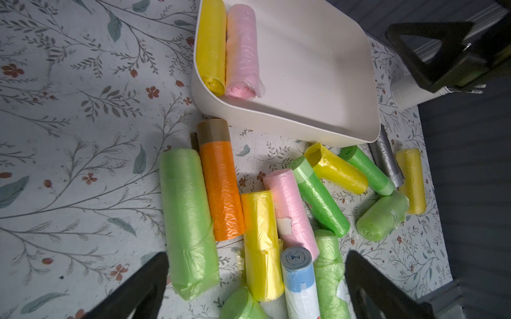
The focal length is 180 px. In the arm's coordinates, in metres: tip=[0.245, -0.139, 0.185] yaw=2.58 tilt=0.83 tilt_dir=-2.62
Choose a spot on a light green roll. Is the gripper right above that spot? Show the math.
Light green roll: at (188, 221)
Spot straight below the gripper: (204, 232)
Error right in the picture: about -0.019 m
Error up in the picture: about 0.012 m
Picture right, in the arm's axes = (cos(yaw), sin(yaw)) = (cos(2.58), sin(2.58)) = (-0.846, 0.533)
Picture up, in the arm's axes = (-sin(yaw), cos(yaw)) = (-0.533, -0.846)
Move = error right * picture right + error up * picture up = -0.019 * (-0.846, 0.533) + 0.012 * (-0.533, -0.846) = (0.010, -0.020) m
Goal = tip + move = (0.245, -0.139) + (0.010, -0.020) = (0.255, -0.159) m
Distance to move = sqrt(0.010^2 + (-0.020)^2) = 0.022 m
Lined up (within 0.02 m)? 0.022 >= 0.02, so no
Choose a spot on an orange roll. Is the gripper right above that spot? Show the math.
Orange roll: at (220, 187)
Spot straight below the gripper: (204, 232)
Error right in the picture: about 0.018 m
Error up in the picture: about 0.049 m
Picture right, in the arm's axes = (cos(yaw), sin(yaw)) = (cos(2.58), sin(2.58)) = (-0.846, 0.533)
Picture up, in the arm's axes = (-sin(yaw), cos(yaw)) = (-0.533, -0.846)
Move = error right * picture right + error up * picture up = 0.018 * (-0.846, 0.533) + 0.049 * (-0.533, -0.846) = (-0.041, -0.032) m
Goal = tip + move = (0.245, -0.139) + (-0.041, -0.032) = (0.204, -0.171) m
Distance to move = sqrt((-0.041)^2 + (-0.032)^2) = 0.052 m
Lined up (within 0.02 m)? 0.052 >= 0.02, so no
